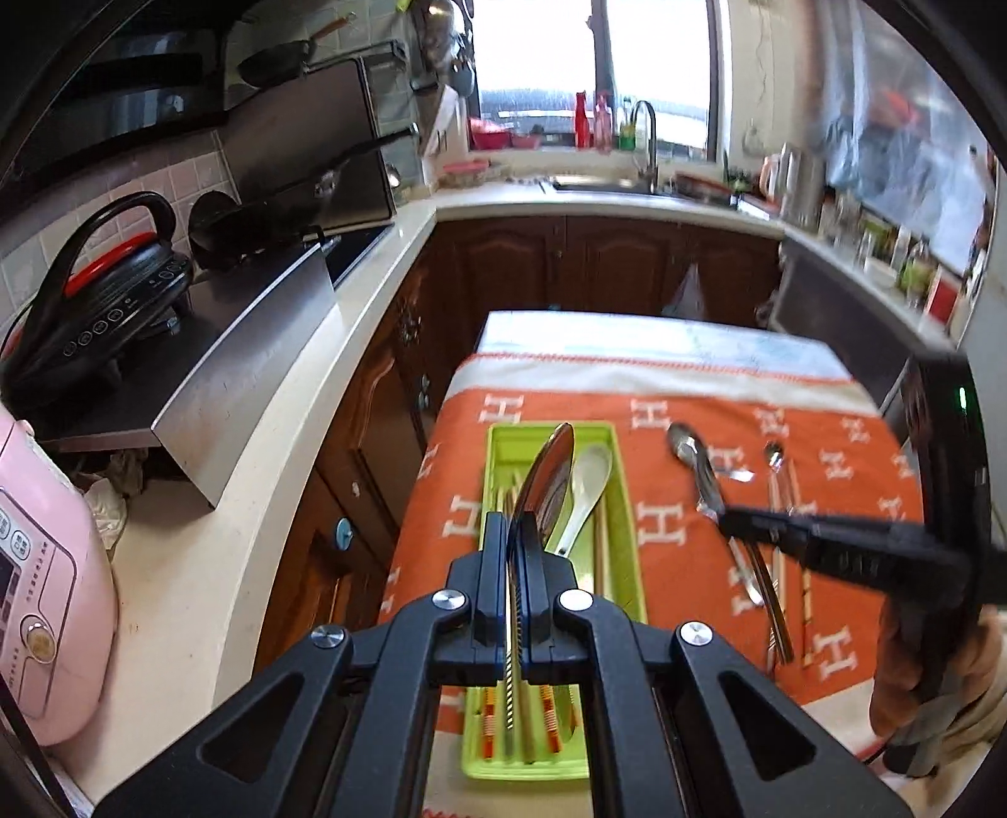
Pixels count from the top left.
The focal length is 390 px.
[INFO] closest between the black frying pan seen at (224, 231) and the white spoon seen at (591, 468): The white spoon
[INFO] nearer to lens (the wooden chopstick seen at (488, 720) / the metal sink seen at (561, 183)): The wooden chopstick
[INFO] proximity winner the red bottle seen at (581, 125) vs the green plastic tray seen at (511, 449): The green plastic tray
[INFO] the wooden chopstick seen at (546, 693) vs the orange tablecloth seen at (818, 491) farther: The orange tablecloth
